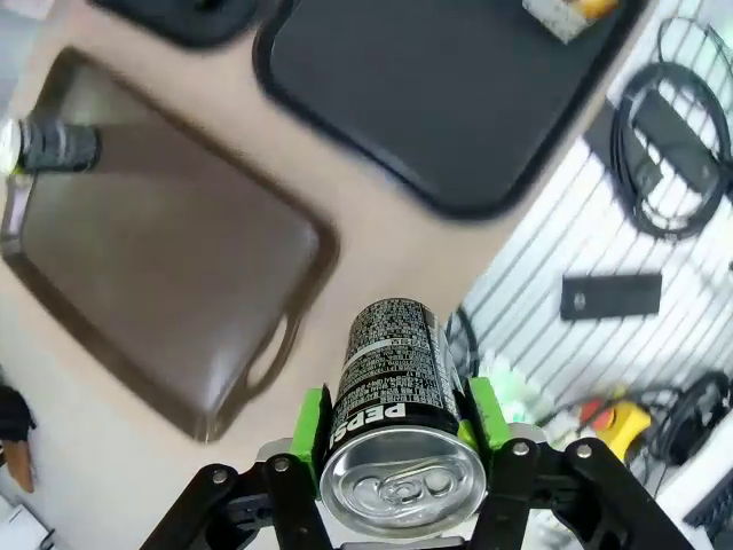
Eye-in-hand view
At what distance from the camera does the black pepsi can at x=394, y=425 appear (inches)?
4.1
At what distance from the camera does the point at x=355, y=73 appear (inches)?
12.3
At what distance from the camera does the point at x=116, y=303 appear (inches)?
15.6
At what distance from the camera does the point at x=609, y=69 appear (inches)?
11.2
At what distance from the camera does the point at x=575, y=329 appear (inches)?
20.1
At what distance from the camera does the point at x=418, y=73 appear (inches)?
12.1
